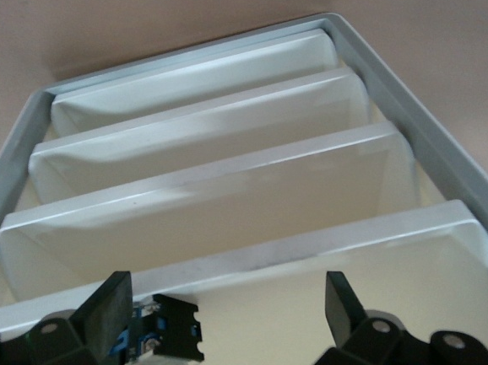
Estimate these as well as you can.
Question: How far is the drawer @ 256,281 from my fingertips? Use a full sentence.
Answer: The distance separating the drawer @ 256,281 from the fingertips is 1.8 cm.

